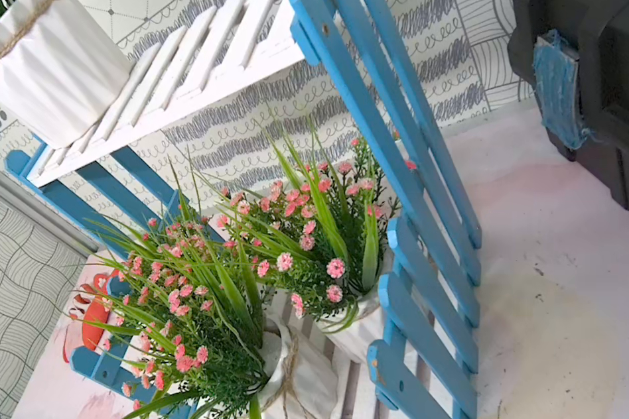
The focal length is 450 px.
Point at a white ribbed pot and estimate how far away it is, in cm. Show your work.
Position in the image: (46, 61)
Edges: (9, 110), (94, 20)
Size in the image = sqrt((94 - 9)^2 + (110 - 20)^2) = 124 px
Physical size ≈ 8.4 cm
Distance = focal length * physical size / size in the image = 450 * 8.4 / 124 = 30.5 cm
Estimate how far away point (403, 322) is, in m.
0.250
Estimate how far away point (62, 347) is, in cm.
78.0
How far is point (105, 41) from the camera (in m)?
0.326
